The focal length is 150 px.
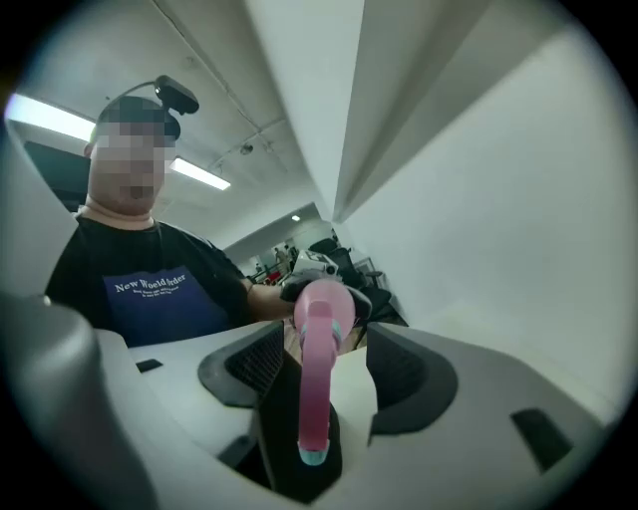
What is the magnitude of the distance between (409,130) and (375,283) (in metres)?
1.456

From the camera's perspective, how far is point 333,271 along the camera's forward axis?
0.941 ft

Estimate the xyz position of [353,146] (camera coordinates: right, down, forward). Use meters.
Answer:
(0.112, -0.387, 0.485)

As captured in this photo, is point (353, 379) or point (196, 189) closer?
point (353, 379)

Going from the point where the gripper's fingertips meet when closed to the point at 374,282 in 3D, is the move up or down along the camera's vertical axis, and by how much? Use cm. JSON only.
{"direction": "down", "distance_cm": 28.5}

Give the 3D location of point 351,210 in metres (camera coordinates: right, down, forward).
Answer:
(0.318, -0.457, 1.636)

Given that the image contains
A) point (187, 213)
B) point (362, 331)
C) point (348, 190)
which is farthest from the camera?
point (187, 213)

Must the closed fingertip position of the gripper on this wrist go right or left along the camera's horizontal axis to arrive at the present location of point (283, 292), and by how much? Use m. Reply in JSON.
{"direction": "left", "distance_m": 0.057}

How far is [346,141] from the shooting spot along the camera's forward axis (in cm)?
43.1

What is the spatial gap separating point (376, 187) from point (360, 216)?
62.3 centimetres

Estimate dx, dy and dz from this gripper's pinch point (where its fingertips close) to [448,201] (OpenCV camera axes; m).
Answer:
(0.353, -0.191, 0.228)

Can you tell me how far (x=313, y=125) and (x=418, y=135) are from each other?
22.89 inches

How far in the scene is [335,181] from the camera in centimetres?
87.8

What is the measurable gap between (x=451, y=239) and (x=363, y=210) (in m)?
0.870

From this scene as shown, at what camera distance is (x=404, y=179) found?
485 millimetres

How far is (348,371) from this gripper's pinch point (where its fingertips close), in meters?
0.502

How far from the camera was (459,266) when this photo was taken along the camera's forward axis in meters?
0.385

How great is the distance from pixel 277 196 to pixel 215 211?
1.859 m

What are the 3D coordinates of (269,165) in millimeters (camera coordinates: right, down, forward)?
(-1205, -1935, 3024)

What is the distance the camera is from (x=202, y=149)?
1610 mm

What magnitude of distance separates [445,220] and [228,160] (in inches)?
122.39

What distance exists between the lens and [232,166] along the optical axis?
237.6 cm

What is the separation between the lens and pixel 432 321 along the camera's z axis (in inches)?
18.17

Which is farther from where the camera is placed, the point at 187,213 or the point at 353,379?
the point at 187,213

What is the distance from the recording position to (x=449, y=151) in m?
0.249

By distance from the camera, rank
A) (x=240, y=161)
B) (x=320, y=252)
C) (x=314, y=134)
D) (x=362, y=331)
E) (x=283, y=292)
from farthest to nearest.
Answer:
(x=240, y=161) > (x=320, y=252) > (x=362, y=331) > (x=314, y=134) > (x=283, y=292)

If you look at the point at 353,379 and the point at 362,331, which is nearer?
the point at 353,379
